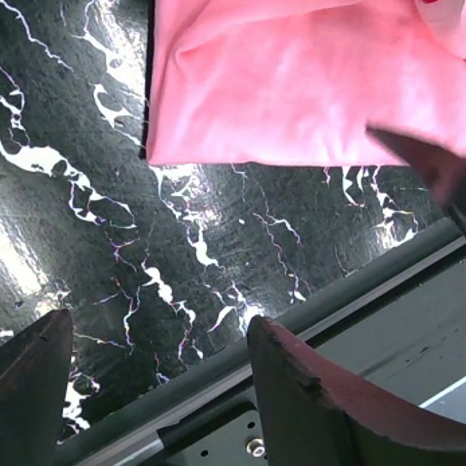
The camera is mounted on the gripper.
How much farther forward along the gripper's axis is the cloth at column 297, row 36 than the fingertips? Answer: 7.4 inches forward.
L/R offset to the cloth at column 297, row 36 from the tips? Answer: I'd say 2.8 inches right.
